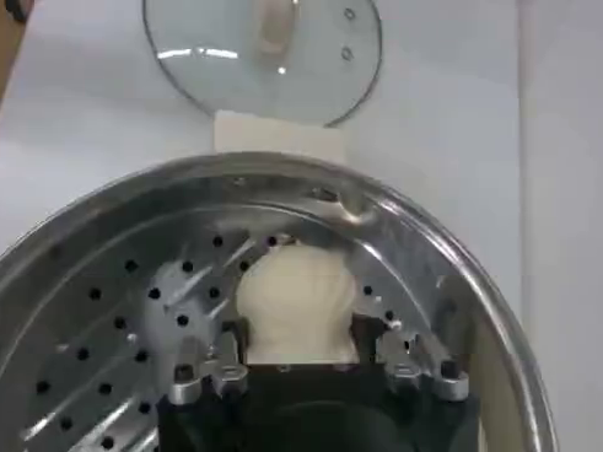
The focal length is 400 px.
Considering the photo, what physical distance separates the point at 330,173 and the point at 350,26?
365mm

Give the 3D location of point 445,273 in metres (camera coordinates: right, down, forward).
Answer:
(0.080, 0.026, 0.226)

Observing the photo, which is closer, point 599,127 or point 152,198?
point 152,198

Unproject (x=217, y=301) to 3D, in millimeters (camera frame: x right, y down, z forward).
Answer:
(-51, 46, 242)

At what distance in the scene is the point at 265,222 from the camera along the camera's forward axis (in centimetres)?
25.5

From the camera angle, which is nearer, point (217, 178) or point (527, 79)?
point (217, 178)

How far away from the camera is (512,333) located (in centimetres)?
21.2

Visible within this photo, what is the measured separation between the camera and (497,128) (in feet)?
1.757

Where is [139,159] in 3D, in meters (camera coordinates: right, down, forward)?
(-0.164, -0.068, 0.399)

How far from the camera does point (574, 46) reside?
49.6cm

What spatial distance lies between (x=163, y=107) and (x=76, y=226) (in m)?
0.286

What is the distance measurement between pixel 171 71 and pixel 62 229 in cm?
31.3

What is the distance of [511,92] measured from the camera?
555mm

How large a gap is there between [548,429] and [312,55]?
41.8cm

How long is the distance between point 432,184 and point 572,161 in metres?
0.157

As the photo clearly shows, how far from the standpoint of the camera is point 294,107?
453 mm

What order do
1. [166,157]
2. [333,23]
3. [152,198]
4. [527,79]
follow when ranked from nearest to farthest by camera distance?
[152,198]
[166,157]
[333,23]
[527,79]

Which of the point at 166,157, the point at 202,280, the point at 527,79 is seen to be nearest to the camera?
the point at 202,280

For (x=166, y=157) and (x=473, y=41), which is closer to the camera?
(x=166, y=157)

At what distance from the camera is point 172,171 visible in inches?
7.09

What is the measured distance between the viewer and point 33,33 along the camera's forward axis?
39.8 centimetres

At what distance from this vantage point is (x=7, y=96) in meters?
0.377

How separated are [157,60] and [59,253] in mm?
315
